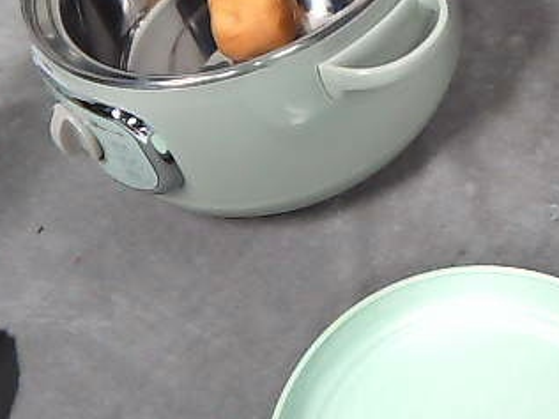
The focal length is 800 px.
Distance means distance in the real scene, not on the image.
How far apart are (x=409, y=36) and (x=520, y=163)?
0.12 metres

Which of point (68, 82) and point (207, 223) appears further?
point (207, 223)

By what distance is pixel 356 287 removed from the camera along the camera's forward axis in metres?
0.45

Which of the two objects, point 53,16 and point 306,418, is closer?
point 306,418

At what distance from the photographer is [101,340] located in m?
0.47

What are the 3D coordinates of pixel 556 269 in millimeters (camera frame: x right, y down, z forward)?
(145, 31, 417)

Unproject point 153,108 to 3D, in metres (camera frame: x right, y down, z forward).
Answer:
(-0.063, -0.050, 0.397)

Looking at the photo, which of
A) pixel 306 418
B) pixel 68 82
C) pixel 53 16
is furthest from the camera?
pixel 53 16

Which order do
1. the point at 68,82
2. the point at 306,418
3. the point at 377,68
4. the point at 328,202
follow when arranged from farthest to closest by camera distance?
the point at 328,202 > the point at 68,82 > the point at 306,418 > the point at 377,68

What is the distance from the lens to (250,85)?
0.38m

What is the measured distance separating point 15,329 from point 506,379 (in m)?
0.29

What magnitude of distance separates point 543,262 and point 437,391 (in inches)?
3.64

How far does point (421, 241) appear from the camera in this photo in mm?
449

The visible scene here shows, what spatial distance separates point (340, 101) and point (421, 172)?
10.1cm

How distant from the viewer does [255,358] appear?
43.9 cm

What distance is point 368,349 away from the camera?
0.41m

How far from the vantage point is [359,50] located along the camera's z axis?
38.2cm

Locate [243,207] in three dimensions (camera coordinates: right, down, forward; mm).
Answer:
(-20, -1, 453)

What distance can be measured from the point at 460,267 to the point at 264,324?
0.377 feet

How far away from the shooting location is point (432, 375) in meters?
0.40

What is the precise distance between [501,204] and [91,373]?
9.88 inches

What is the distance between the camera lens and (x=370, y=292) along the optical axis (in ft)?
1.45

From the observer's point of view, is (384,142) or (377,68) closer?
(377,68)
